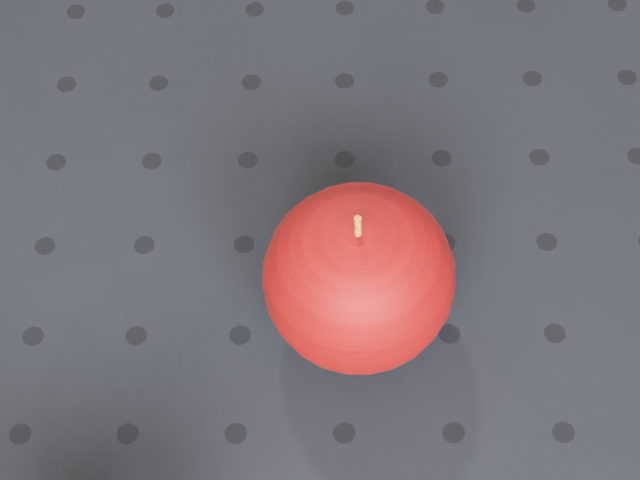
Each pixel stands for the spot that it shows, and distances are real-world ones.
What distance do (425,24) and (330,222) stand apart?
15.4cm

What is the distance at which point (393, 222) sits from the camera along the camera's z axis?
1.446 feet

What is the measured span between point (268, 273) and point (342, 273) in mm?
32

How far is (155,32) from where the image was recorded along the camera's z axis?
564mm

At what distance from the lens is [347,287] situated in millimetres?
432

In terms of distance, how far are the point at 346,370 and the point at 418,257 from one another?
48mm

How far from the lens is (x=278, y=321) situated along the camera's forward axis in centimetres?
45.2

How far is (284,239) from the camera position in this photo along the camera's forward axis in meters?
0.45

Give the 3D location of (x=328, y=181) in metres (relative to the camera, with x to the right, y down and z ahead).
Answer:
(0.003, -0.024, 0.523)

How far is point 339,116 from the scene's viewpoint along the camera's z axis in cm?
53.8

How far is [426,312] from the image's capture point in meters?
0.44

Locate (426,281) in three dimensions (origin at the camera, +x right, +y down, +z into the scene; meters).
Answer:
(0.036, 0.014, 0.439)

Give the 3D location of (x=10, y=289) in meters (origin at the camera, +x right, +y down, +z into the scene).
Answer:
(-0.120, 0.019, 0.503)

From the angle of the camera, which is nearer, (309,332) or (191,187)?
(309,332)

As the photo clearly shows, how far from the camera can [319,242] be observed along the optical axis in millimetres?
438

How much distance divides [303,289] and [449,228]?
3.72 inches

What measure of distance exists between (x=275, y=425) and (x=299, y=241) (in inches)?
2.90

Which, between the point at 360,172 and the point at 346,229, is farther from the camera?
the point at 360,172

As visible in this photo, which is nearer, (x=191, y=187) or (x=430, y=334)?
(x=430, y=334)

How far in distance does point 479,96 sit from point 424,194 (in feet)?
0.18

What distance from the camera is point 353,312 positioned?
433 millimetres

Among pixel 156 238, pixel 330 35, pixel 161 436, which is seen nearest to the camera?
pixel 161 436

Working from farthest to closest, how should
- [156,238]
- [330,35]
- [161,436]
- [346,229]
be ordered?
[330,35], [156,238], [161,436], [346,229]
